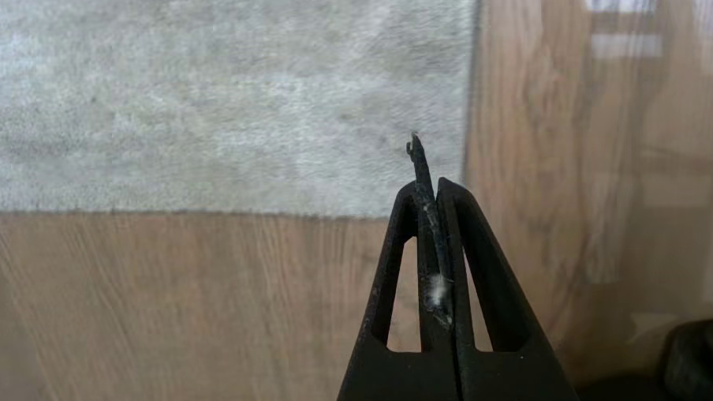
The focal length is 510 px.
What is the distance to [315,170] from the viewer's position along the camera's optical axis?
479 millimetres

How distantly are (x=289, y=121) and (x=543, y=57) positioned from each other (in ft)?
0.755

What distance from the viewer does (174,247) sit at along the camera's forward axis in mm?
544

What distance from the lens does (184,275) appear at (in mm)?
556

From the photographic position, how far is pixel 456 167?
474 mm

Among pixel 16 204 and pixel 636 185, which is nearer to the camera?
pixel 636 185

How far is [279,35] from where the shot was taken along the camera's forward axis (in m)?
0.444

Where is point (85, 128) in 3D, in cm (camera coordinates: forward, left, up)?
(49.6, 25.2, 6.7)

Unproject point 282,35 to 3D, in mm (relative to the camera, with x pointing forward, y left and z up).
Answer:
(444, 62, 139)

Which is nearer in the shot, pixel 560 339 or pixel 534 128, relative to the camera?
pixel 534 128

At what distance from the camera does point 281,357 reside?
1.918 ft

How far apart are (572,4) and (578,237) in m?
0.219

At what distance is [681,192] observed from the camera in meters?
0.471

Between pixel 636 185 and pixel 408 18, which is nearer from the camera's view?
pixel 408 18

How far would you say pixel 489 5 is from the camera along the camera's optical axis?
43.2cm

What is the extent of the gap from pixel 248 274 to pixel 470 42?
0.321 metres

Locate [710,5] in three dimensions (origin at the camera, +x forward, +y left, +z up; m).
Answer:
(0.413, -0.295, 0.163)

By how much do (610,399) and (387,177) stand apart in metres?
0.333

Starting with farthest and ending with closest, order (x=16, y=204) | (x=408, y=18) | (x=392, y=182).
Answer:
(x=16, y=204), (x=392, y=182), (x=408, y=18)

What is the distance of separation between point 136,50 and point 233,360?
34.4 centimetres

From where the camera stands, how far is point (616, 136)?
459mm

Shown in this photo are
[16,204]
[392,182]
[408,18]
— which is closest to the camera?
[408,18]

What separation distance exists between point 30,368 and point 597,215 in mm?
666
